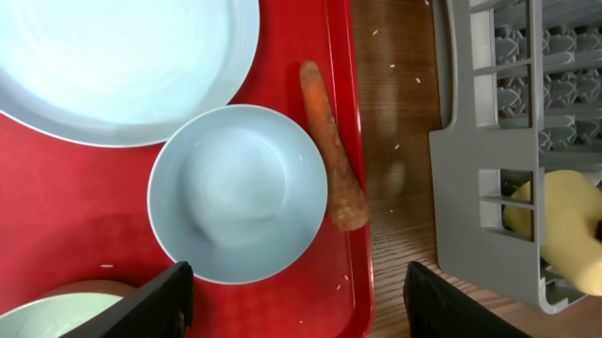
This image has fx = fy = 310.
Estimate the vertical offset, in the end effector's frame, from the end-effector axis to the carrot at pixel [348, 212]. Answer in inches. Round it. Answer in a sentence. The up/down move of the end effector in its own frame that lines it up with the carrot at pixel [348, 212] is 3 in down.
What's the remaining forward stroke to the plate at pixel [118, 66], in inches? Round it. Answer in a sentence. Looking down the gripper's axis, the fingertips are behind the plate at pixel [118, 66] by 6 in.
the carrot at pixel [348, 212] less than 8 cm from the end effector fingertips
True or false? false
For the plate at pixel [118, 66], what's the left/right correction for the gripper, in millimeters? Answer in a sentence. The sideways correction needed to align the end effector with the plate at pixel [118, 66] is 123 mm to the left.
